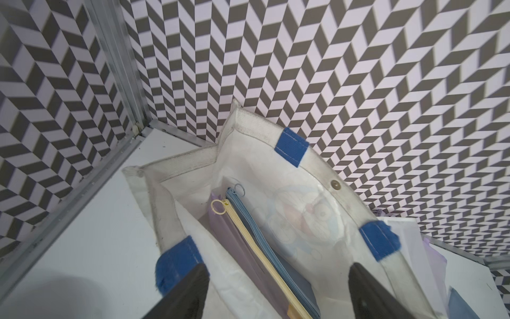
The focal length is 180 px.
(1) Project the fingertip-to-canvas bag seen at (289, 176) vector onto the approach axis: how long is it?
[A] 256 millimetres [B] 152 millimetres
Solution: [B]
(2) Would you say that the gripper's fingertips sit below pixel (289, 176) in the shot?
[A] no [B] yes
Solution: [B]
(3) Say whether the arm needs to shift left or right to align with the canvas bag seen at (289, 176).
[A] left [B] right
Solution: [B]
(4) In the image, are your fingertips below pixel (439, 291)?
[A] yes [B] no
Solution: [B]
